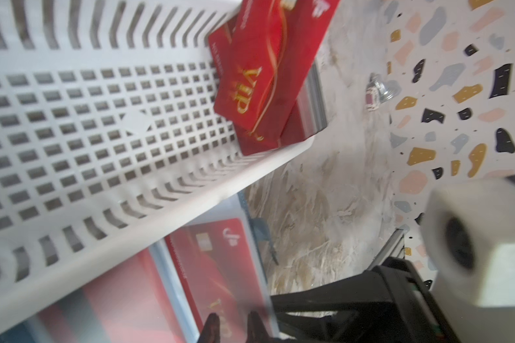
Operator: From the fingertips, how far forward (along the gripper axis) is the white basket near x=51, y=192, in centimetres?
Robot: 3.6
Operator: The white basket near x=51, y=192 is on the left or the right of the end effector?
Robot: left
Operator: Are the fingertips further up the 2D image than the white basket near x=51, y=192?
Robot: no
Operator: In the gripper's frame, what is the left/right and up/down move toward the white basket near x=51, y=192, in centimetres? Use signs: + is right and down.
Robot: -8.7, -4.4
